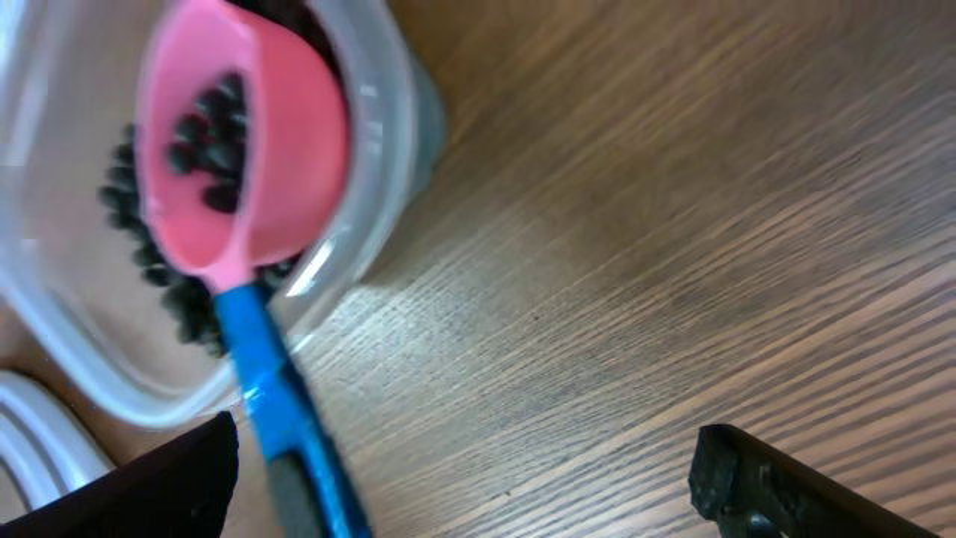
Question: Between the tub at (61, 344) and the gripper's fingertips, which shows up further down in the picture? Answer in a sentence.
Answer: The gripper's fingertips are further down in the picture.

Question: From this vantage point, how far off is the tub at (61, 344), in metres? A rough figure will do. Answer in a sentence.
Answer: The distance from the camera to the tub at (61, 344) comes out to 0.16 m.

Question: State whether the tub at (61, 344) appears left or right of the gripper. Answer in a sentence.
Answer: To center on the tub at (61, 344), the arm must translate left.

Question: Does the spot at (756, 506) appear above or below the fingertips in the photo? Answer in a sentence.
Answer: The spot at (756, 506) appears below the fingertips in the photo.

